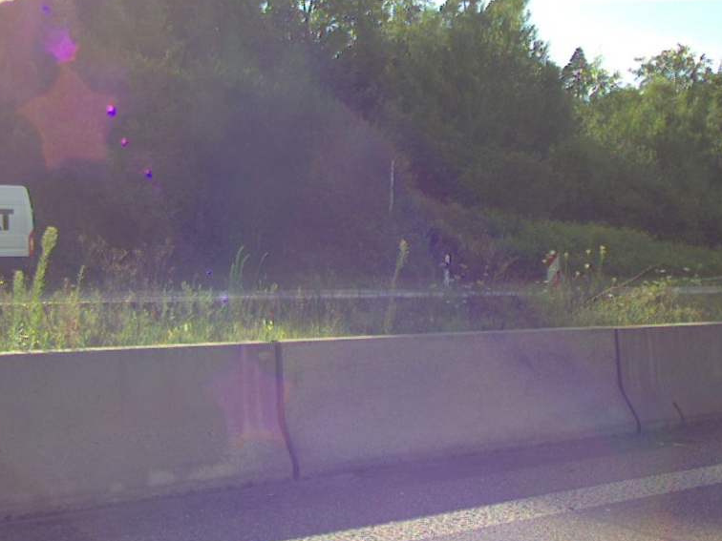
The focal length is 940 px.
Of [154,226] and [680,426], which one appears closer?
[680,426]

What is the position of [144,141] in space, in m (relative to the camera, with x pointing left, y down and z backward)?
(7.13, -4.08, -30.27)

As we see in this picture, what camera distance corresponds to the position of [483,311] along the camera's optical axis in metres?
8.26

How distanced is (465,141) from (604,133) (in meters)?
18.3

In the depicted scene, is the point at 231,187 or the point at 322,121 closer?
the point at 231,187

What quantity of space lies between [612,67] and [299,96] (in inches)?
1779

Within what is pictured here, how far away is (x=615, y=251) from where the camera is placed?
45.7 m

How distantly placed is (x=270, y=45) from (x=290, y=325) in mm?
56364

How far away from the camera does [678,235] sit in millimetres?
58528

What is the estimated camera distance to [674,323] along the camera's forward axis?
29.9ft

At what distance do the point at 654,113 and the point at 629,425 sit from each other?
76.7 meters

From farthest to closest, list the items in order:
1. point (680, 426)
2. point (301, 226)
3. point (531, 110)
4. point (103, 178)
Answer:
point (531, 110)
point (301, 226)
point (103, 178)
point (680, 426)

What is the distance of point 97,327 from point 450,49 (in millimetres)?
62506

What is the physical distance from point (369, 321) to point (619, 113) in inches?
2800

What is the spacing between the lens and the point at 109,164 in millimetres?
29197

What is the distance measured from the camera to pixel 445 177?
184 ft

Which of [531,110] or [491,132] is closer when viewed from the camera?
[491,132]

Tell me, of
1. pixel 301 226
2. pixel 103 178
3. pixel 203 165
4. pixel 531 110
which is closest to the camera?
pixel 103 178

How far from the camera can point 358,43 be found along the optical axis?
6580 centimetres

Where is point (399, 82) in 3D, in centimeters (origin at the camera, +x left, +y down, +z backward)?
(-240, -1207, -6379)

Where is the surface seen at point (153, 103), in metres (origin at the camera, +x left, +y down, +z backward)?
(7.07, -5.47, -31.20)

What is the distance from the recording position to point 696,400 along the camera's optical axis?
8.99 meters

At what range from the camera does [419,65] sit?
213 feet
